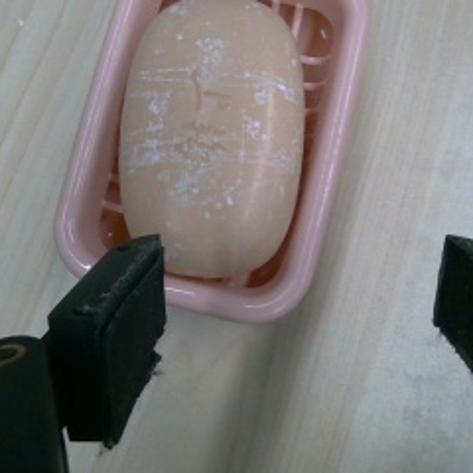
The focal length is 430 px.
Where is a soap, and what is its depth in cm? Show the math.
Location: (213, 105)
Endpoints: (120, 132), (301, 143)
Apparent size = sqrt((301 - 120)^2 + (143 - 132)^2) = 181 px
True size: about 5.6 cm
Depth = focal length * true size / apparent size = 430 * 5.6 / 181 = 13.3 cm
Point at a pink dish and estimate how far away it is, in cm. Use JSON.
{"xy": [253, 298], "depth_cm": 13.3}
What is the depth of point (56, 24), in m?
0.179
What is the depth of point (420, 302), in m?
0.162
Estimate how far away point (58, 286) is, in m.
0.168
